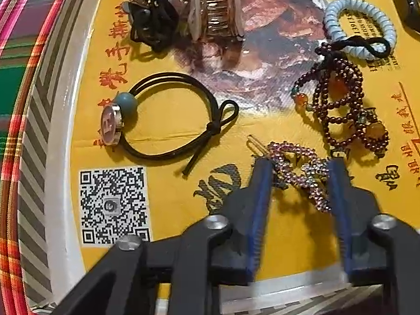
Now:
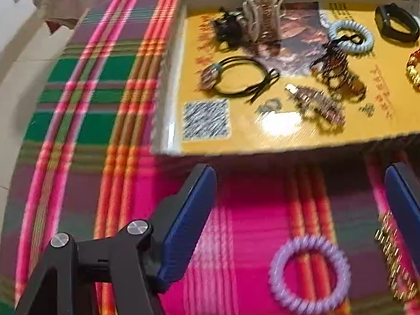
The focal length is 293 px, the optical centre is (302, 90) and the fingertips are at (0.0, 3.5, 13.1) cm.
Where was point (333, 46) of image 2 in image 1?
[335, 53]
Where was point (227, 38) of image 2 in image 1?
[150, 33]
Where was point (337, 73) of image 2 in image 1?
[341, 108]
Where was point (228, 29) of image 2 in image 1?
[153, 16]
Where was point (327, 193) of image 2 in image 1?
out of view
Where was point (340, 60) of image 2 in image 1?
[346, 80]
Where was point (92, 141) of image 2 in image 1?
out of view
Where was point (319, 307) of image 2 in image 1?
out of view
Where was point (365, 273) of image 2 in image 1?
out of view
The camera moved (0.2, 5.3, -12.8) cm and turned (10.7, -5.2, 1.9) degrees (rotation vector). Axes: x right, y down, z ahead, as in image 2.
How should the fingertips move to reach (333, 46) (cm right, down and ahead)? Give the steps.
In image 1: (335, 53)
Lens distortion: small
Without the rotation = (335, 53) rotated by (-10.7, 5.2, -1.9) degrees = (362, 106)
Disparity in y = 106 - 46 = 60 px
Pixels from centre = 106 - 90 = 16 px
Depth = (focal length * move down - pixels from centre * move ahead) / disparity = (293 * 5.3 - 16 * (-12.8)) / 60 = (1552.9 - (-204.8)) / 60 = 1757.7 / 60 = 29.3 cm
Right of the camera = (x - centre x) * depth / focal length = (333 - 302) * 29.3 / 293 = 3.1 cm
Down from the camera = (y - centre y) * depth / focal length = (46 - 90) * 29.3 / 293 = -4.4 cm
From the fingertips = (right, down, depth) - fingertips = (3.1, -4.4, 29.3) - (0.0, 3.5, 13.1) = (3.1, -7.9, 16.2) cm
Between the fingers? no
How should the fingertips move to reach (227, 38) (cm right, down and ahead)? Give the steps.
In image 1: (150, 33)
Lens distortion: noticeable, but triangulation still works here
Without the rotation = (150, 33) rotated by (-10.7, 5.2, -1.9) degrees = (184, 94)
Disparity in y = 94 - 38 = 56 px
Pixels from centre = 94 - 90 = 4 px
Depth = (focal length * move down - pixels from centre * move ahead) / disparity = (293 * 5.3 - 4 * (-12.8)) / 56 = (1552.9 - (-51.2)) / 56 = 1604.1 / 56 = 28.6 cm
Right of the camera ≈ -7.6 cm
Down from the camera ≈ -5.2 cm
From the fingertips = (right, down, depth) - fingertips = (-7.6, -5.2, 28.6) - (0.0, 3.5, 13.1) = (-7.6, -8.7, 15.5) cm
Between the fingers? no
